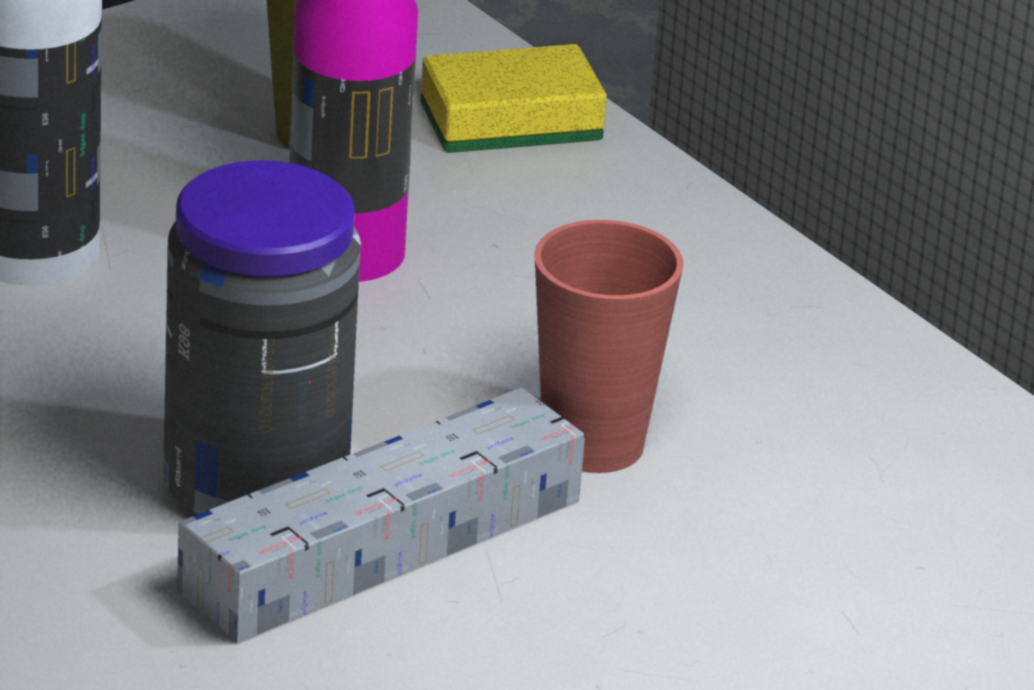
**is the camera less than 0.8 metres away from the jar at (x=258, y=330)
Write 1 for yes and 0 for no.**
0

**Quick one: depth of the box at (x=378, y=513), in m?**
Depth: 1.86 metres.

**distance camera the surface at (x=235, y=264)
[m]**
Roughly 1.83 metres from the viewpoint.

**What distance is there between the jar at (x=258, y=330) and the cup at (x=604, y=331), in m?**
About 0.17 metres.

**Tell me how far into the scene the sponge at (x=512, y=98) sits, measured from the camera. [m]**
That's 2.20 metres.

**From this vantage point, how far off is the cup at (x=604, y=331), in m?**
1.91 metres, roughly.

**Does the gap between the lens and the surface at (x=828, y=282) exceed 1 metre? Write 1 for yes and 0 for no.**
1

**Say the depth of the surface at (x=615, y=363). [m]**
Looks like 1.92 metres.

